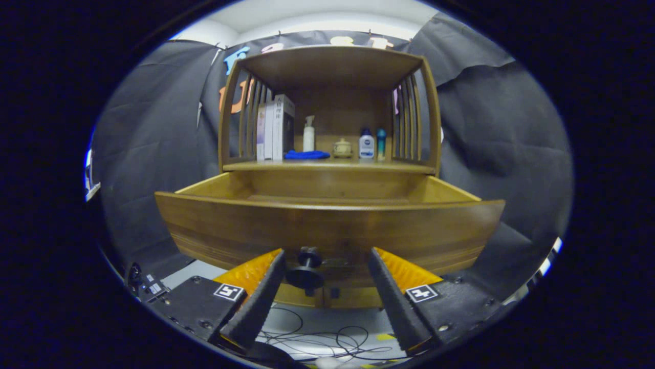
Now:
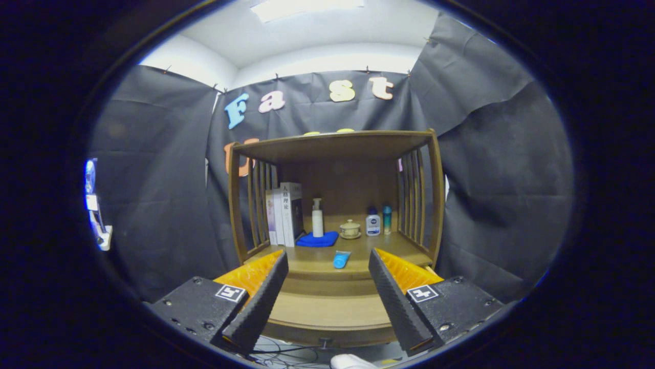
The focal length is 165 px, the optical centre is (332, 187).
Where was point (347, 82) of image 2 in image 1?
[348, 38]
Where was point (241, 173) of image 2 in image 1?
[234, 110]
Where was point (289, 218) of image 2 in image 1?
[280, 128]
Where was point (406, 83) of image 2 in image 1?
[406, 46]
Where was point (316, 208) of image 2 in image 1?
[308, 125]
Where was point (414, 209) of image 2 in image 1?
[409, 126]
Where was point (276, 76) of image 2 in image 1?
[279, 32]
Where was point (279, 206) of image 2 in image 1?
[270, 117]
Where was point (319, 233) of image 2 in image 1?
[310, 148]
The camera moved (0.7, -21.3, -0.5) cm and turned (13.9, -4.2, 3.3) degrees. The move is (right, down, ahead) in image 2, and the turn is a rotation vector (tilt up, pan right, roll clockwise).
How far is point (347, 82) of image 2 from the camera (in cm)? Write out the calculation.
Match in image 1: (348, 38)
Lens distortion: too large to triangulate
Estimated depth ≈ 104.7 cm
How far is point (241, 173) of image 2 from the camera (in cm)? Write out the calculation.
Match in image 1: (234, 110)
Lens distortion: too large to triangulate
Estimated depth ≈ 101.6 cm
